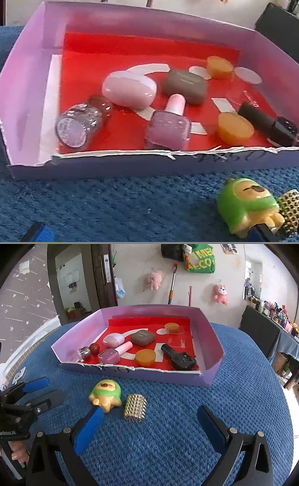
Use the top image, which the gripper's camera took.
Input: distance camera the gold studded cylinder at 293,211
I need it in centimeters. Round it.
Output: 17 centimeters.
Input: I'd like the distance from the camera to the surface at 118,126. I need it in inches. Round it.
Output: 9 inches.
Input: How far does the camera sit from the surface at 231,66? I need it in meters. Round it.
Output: 0.35 meters.
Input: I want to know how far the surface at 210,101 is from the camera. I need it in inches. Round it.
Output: 12 inches.
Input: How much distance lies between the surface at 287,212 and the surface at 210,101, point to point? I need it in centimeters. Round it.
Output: 16 centimeters.
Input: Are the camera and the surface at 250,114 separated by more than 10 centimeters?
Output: Yes.
